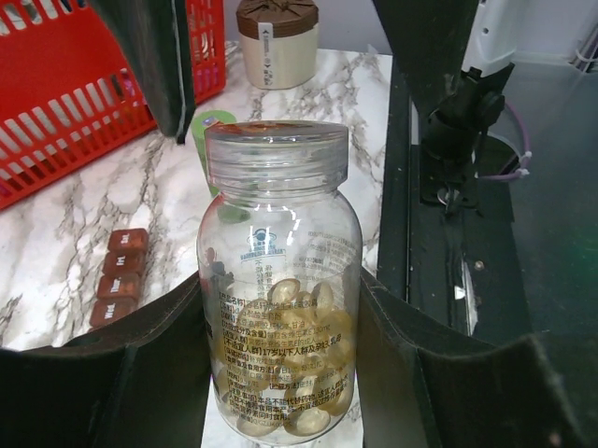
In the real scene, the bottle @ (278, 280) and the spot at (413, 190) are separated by 41.7cm, point to point.
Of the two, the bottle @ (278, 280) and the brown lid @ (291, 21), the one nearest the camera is the bottle.
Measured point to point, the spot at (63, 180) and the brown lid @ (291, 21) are 38.8cm apart.
